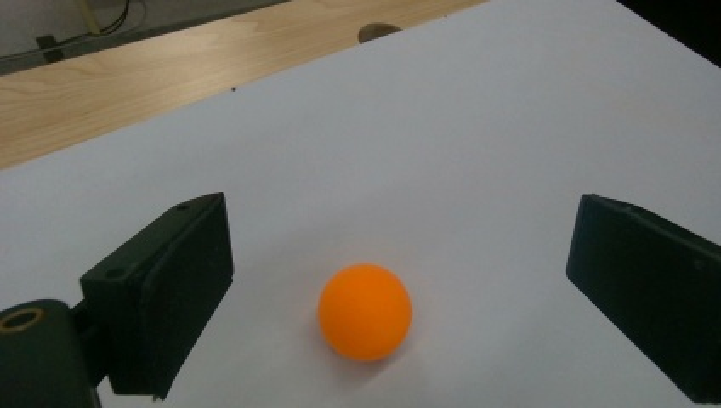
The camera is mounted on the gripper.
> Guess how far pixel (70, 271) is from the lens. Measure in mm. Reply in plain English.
The distance between the lens and pixel (70, 271) is 172 mm.
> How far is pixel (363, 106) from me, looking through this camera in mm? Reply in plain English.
Judging by eye, pixel (363, 106) is 253 mm from the camera.
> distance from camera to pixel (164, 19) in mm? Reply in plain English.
From the viewpoint of this photo, pixel (164, 19) is 1331 mm away.
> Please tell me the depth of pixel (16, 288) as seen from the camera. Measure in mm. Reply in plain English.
The depth of pixel (16, 288) is 166 mm.
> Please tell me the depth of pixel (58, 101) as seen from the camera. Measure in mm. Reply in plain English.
From the lens, pixel (58, 101) is about 248 mm away.
